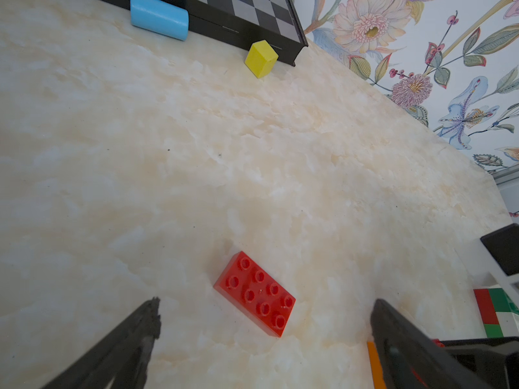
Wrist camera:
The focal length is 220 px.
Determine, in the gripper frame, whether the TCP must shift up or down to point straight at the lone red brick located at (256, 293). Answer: down
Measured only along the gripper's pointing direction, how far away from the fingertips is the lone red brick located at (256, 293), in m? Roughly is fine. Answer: ~0.06 meters
